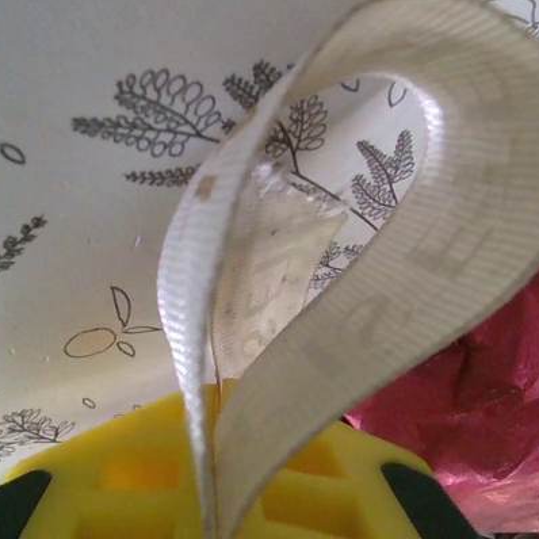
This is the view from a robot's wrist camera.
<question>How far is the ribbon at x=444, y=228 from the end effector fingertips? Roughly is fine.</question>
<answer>I'd put it at 5cm.</answer>
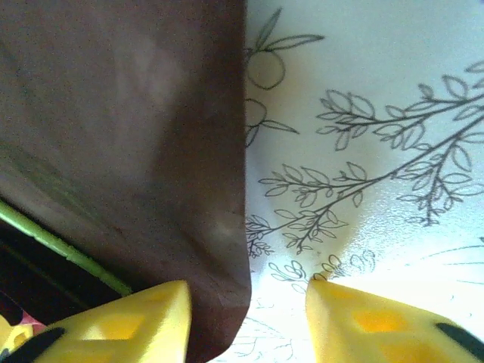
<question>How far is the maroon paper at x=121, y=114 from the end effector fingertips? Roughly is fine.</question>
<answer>I'd put it at 6cm.</answer>
